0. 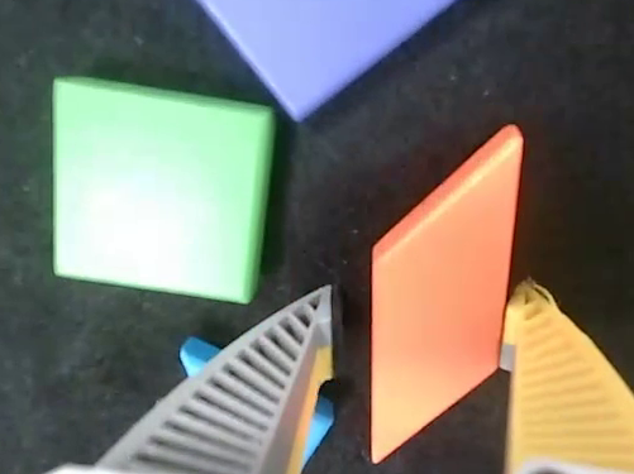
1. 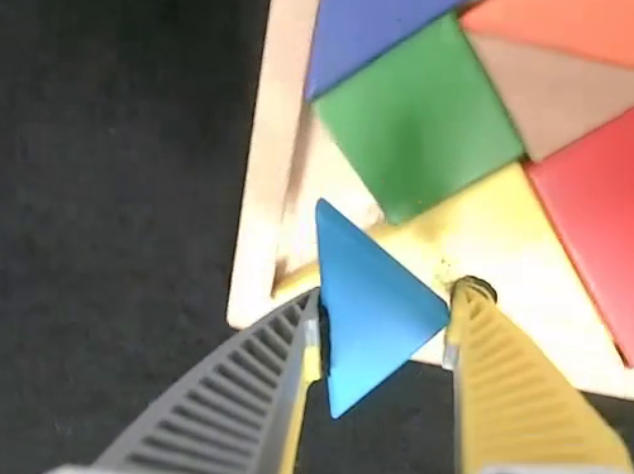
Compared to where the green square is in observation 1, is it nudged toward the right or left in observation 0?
left
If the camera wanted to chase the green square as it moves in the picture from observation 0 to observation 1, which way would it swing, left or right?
right
